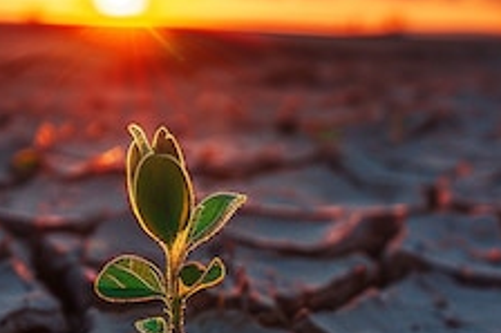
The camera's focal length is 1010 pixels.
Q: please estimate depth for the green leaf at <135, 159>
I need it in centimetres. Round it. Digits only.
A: 26
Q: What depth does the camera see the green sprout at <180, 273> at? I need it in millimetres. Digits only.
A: 270
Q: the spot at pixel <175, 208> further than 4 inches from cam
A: Yes
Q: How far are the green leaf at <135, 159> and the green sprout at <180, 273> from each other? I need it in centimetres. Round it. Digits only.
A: 3
